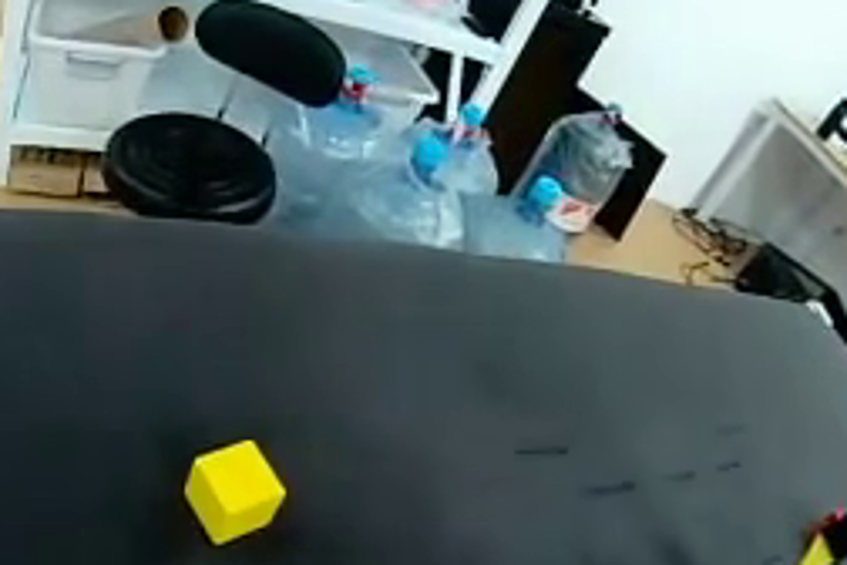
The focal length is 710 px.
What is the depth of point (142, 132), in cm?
115.5
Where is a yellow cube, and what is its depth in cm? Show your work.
Location: (236, 492)
Edge pixels: (193, 510), (272, 471)
Size in the image = √((272 - 193)² + (510 - 471)²) = 88 px
Physical size ≈ 3.8 cm
Distance = focal length · physical size / size in the image = 710 · 3.8 / 88 = 30.7 cm
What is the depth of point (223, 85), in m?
1.399
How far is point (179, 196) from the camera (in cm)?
111.6
